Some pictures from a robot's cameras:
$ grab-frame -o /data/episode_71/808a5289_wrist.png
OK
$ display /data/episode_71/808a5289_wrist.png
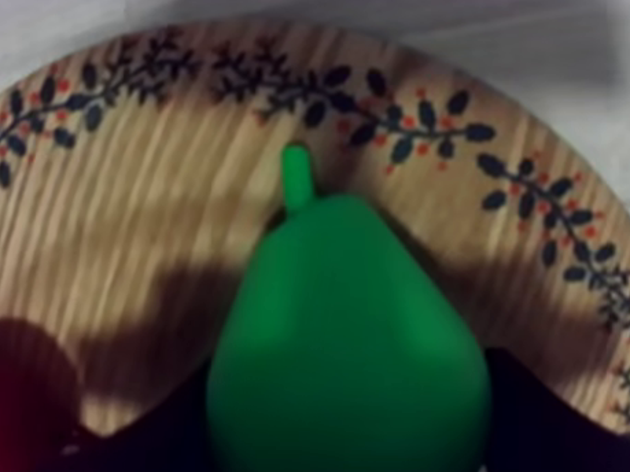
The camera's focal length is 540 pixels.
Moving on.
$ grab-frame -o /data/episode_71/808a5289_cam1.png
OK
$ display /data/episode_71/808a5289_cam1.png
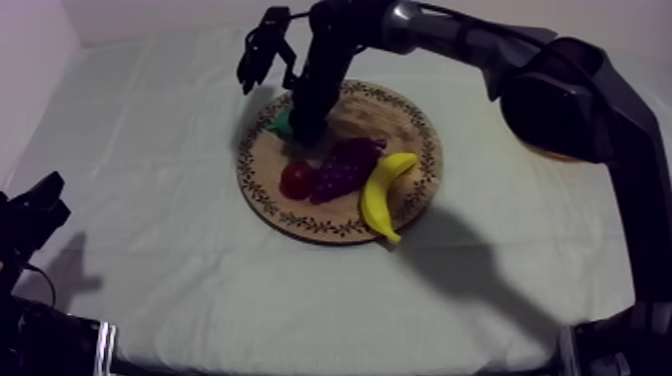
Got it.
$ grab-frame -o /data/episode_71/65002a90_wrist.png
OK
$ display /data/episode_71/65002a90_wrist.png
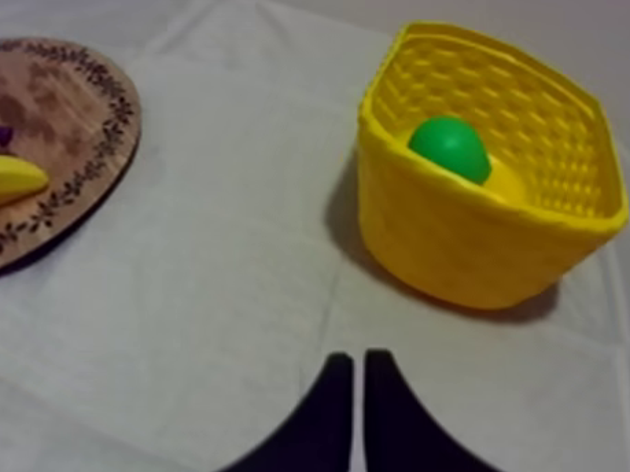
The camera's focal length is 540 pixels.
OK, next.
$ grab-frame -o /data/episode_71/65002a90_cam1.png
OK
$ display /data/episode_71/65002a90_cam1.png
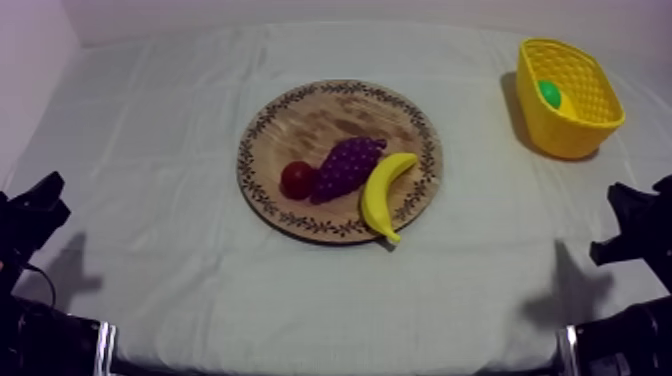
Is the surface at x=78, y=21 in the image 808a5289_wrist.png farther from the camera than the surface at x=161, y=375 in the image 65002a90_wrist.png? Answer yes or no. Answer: no
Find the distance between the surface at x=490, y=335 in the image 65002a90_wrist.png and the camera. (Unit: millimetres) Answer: 336mm
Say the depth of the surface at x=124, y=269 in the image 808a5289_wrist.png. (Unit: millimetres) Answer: 141mm
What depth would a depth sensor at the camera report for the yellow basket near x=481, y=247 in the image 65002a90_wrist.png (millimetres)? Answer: 289mm
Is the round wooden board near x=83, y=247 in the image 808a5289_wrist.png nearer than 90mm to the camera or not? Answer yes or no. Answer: no
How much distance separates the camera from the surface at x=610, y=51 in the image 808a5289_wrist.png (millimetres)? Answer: 138mm
